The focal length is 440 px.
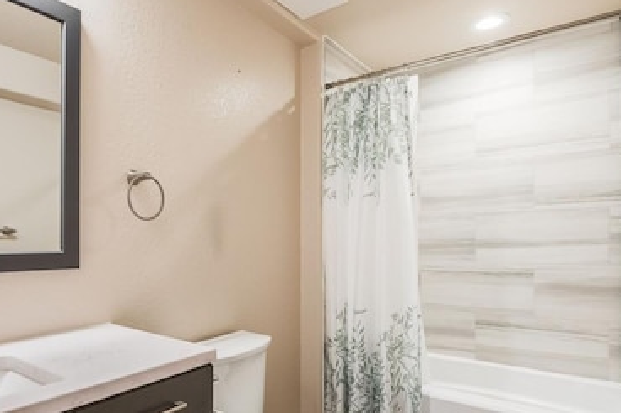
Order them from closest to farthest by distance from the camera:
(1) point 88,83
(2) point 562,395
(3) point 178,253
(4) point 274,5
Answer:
1. (1) point 88,83
2. (3) point 178,253
3. (4) point 274,5
4. (2) point 562,395

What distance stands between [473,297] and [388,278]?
2.94 ft

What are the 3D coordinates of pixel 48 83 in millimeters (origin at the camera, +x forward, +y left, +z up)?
(1280, 840, 394)

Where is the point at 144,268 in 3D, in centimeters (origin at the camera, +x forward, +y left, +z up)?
(157, 64, -24)

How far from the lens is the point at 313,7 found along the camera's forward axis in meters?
2.27

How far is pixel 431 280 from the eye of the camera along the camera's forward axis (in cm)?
304

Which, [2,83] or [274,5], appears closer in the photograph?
[2,83]

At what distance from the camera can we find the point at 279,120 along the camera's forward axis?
246 centimetres

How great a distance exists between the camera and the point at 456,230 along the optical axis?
300 cm

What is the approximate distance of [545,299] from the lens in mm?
2731

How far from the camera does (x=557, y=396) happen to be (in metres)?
2.60

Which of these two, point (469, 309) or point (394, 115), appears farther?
point (469, 309)

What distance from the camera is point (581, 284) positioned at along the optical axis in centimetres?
267

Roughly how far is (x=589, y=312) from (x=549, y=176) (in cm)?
77

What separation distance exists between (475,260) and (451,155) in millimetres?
684

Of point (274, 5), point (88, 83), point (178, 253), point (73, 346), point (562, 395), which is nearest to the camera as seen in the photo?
point (73, 346)

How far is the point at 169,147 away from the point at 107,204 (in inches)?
15.0

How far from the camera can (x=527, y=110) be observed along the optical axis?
2.88 meters

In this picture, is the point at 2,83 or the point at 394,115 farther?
the point at 394,115

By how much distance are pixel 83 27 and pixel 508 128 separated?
8.01 ft

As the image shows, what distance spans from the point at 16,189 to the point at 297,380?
1867 millimetres

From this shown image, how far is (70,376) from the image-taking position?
86 cm

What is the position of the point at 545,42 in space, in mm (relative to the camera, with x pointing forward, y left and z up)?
(2850, -1284, 915)
